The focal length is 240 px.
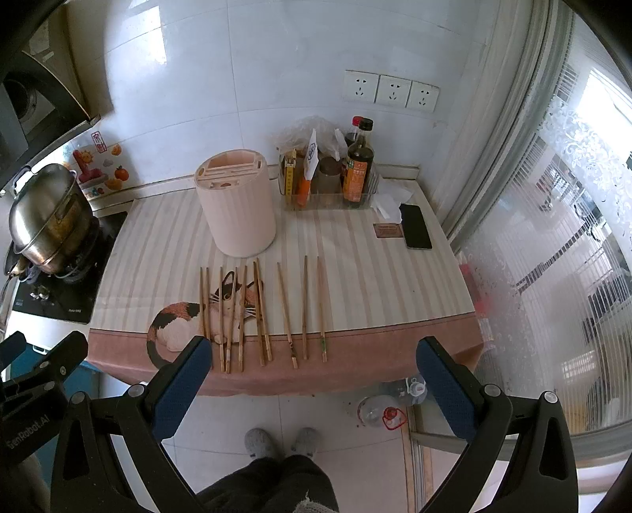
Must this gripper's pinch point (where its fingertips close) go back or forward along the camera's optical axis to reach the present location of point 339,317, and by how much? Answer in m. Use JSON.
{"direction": "forward", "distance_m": 0.354}

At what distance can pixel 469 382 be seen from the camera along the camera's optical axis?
71 millimetres

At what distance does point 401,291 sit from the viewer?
521 mm

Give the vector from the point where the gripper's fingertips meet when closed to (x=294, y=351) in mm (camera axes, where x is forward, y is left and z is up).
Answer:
(313, 42, -120)

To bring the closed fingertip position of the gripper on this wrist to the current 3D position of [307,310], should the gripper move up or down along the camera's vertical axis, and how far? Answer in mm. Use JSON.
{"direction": "down", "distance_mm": 48}

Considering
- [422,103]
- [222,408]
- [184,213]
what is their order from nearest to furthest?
[422,103] < [184,213] < [222,408]

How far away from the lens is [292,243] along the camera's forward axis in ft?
1.883

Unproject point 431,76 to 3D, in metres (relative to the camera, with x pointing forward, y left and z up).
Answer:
(0.425, -0.301, 0.498)

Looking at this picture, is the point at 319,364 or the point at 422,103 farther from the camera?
the point at 422,103

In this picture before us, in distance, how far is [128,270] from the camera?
1.685 ft

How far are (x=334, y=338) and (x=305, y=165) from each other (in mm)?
397

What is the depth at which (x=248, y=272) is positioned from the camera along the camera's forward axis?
1.738 feet

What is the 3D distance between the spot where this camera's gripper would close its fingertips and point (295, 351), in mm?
339

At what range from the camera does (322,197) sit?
61.0 cm

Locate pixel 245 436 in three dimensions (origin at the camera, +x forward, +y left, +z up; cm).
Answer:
(91.8, 33.2, -79.3)

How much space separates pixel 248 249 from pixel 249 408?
2.915 ft

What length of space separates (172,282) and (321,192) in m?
0.432

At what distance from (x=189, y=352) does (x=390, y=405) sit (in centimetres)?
102.7

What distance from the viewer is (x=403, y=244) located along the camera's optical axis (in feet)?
1.932

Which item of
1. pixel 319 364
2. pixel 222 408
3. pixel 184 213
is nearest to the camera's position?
pixel 319 364

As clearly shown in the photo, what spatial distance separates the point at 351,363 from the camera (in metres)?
0.436

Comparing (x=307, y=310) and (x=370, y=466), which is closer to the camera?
(x=307, y=310)

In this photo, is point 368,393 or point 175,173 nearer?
point 175,173

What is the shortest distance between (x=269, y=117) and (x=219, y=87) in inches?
6.29

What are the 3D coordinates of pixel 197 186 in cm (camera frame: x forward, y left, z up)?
(39.0, 21.6, 15.2)

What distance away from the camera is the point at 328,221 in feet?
2.016

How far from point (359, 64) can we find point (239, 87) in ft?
0.955
